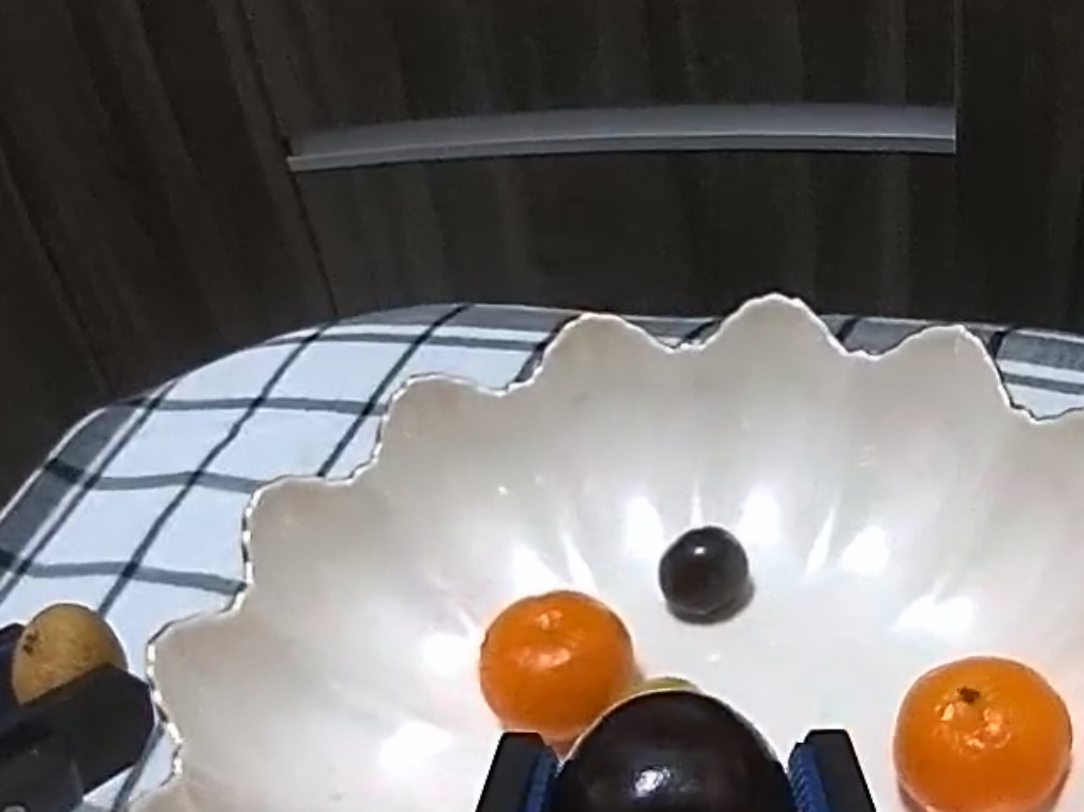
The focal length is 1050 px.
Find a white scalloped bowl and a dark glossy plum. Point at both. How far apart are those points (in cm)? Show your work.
White scalloped bowl: pixel (914, 525), depth ≈ 32.0 cm
Dark glossy plum: pixel (670, 807), depth ≈ 10.6 cm
Difference in the image plane ≈ 7.8 cm
Depth difference = 32.0 − 10.6 = 21.4 cm
Distance = √(difference in the image plane² + depth difference²) = √(7.8² + 21.4²) = 22.8 cm
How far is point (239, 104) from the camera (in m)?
0.840
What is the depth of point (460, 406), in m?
0.338
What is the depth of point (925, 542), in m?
0.317
